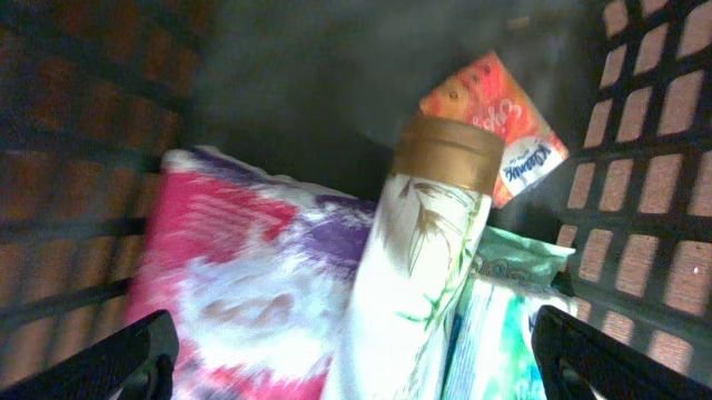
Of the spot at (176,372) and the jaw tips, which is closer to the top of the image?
The jaw tips

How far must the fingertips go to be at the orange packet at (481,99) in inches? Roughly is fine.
About 6 inches

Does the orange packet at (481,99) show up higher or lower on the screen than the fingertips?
Higher

